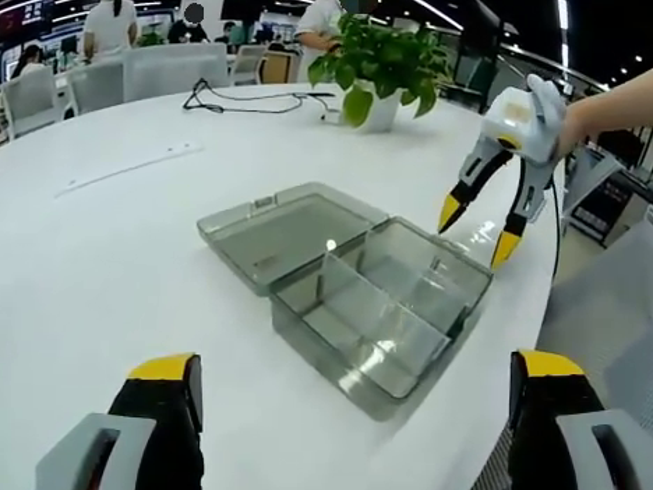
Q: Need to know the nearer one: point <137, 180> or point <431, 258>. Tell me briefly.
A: Between point <431, 258> and point <137, 180>, the nearer to the camera turns out to be point <431, 258>.
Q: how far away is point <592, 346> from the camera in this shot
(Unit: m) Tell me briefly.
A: The distance from the camera to point <592, 346> is 0.182m.
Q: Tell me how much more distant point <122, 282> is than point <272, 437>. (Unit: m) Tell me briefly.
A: From the viewpoint, point <122, 282> is farther than point <272, 437> by approximately 0.072m.
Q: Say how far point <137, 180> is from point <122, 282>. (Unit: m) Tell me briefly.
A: A string stretched from point <137, 180> to point <122, 282> would measure 0.213m.
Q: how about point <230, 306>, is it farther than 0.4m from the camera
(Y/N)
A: N
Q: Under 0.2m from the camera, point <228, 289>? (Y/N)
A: N
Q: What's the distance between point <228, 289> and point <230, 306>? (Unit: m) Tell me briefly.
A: Measured point to point, point <228, 289> and point <230, 306> are 0.019m apart.
